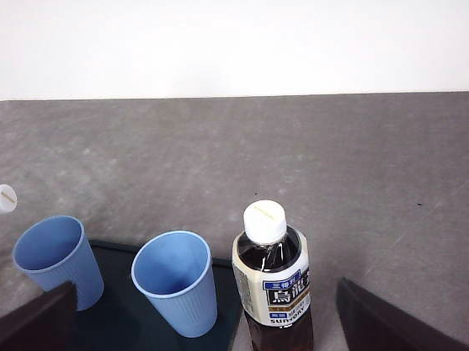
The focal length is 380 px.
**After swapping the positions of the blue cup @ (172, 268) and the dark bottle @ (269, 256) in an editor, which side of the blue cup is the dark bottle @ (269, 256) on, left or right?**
Left

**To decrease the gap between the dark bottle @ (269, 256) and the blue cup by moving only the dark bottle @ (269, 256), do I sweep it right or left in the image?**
Left

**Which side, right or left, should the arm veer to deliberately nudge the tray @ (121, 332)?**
Left

